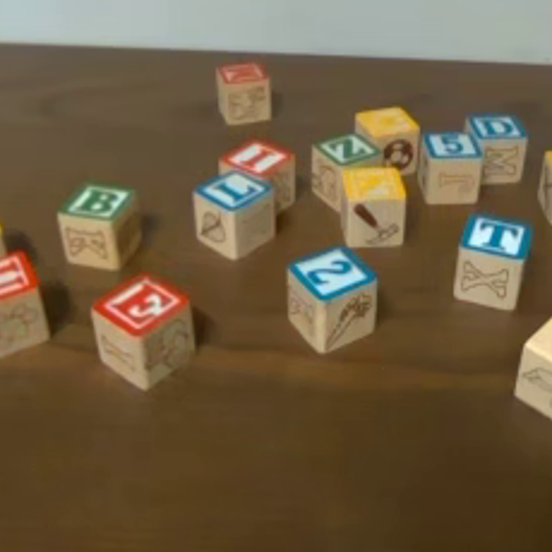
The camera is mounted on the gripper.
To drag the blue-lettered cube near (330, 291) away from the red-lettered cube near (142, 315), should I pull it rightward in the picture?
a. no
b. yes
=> b
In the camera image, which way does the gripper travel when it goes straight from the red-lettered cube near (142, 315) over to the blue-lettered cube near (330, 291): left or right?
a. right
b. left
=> a
